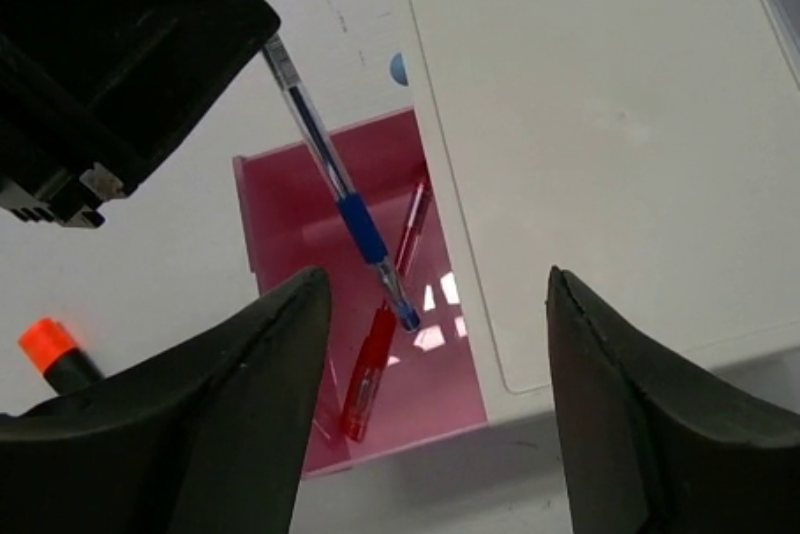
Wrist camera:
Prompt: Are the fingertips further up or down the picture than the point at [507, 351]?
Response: up

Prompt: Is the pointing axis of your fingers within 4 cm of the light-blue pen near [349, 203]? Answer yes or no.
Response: no

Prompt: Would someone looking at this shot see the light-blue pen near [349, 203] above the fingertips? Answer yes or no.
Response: yes

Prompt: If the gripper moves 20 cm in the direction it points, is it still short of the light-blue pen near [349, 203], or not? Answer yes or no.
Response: no

